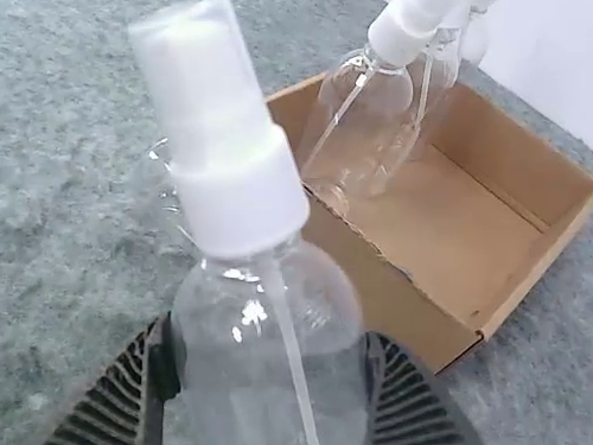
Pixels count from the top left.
In camera coordinates, the surface at x=463, y=171 has a depth of 39.0 centimeters.
In the depth comparison of the surface at x=65, y=444 and the surface at x=381, y=177, the closer one is the surface at x=65, y=444.
The surface at x=523, y=185 is at a depth of 36.5 centimeters.
Of the surface at x=275, y=108 and the surface at x=94, y=1, the more remote from the camera is the surface at x=94, y=1.
The picture puts the surface at x=128, y=57 at a depth of 36.2 centimeters.
